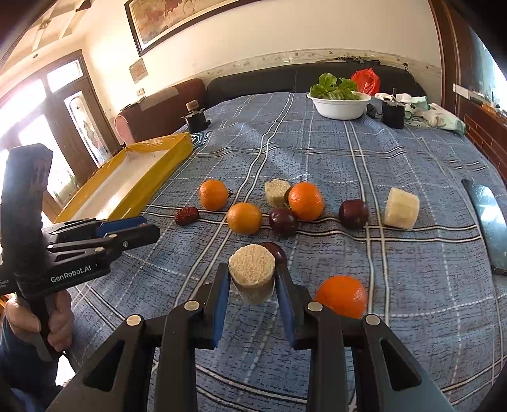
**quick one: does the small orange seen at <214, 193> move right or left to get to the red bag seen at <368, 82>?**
Right.

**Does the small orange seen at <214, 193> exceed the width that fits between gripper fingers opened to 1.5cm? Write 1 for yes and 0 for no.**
1

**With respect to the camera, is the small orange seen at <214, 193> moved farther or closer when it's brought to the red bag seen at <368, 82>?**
Farther.

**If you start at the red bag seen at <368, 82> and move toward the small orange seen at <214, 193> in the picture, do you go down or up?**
Down.

